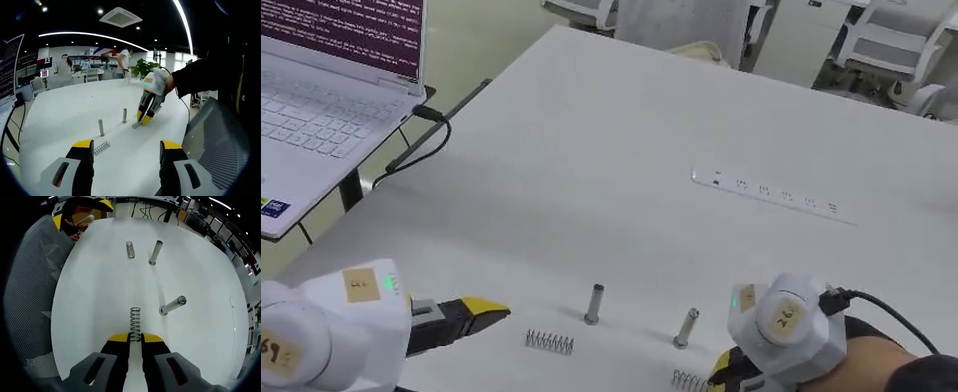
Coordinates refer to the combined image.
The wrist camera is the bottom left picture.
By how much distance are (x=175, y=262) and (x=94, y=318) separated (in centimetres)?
21.9

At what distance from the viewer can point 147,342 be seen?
0.083 m

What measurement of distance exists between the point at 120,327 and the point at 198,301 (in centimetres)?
17.3

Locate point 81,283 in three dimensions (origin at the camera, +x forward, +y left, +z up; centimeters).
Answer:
(14.8, 10.4, 2.4)

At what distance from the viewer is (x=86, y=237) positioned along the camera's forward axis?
0.693 feet

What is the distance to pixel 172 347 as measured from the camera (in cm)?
11.9

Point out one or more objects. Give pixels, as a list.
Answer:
- mesh chair (32, 298)

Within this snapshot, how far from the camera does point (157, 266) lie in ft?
0.585

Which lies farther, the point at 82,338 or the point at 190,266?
the point at 190,266

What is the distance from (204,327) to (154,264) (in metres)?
0.187

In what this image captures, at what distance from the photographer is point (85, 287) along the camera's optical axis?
0.145 m

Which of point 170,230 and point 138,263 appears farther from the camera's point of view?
point 170,230

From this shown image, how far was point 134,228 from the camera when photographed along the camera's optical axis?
24.4cm

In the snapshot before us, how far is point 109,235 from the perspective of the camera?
214 millimetres

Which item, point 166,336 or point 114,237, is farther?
point 114,237

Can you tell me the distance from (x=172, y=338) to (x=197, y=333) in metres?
0.065

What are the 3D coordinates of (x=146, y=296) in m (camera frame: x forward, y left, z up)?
(0.150, -0.022, -0.001)

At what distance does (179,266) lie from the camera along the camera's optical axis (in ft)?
0.617
